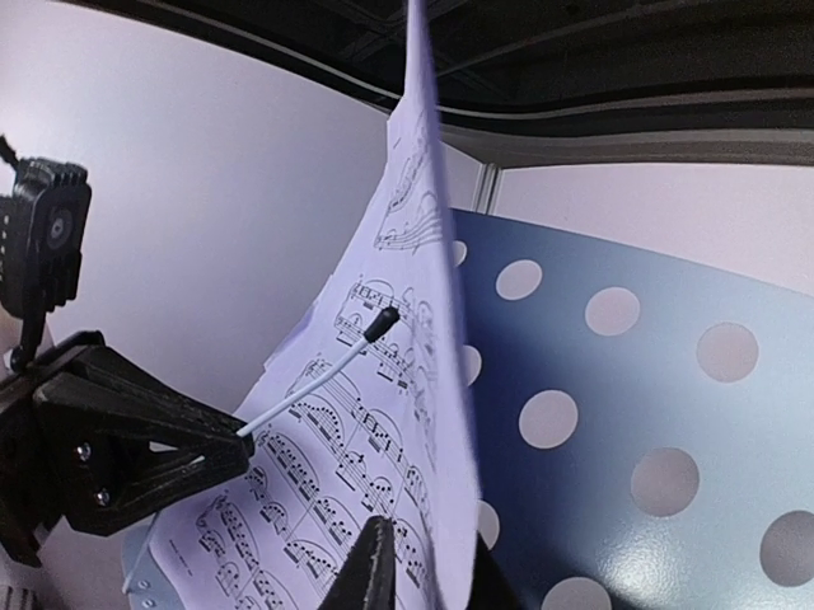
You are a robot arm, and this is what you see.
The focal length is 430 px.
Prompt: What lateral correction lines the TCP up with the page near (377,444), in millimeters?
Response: Left 17 mm

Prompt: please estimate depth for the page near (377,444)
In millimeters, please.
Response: 169 mm

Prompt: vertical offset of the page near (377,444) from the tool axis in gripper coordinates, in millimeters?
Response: Down 33 mm

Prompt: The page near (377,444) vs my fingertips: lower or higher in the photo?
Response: Higher

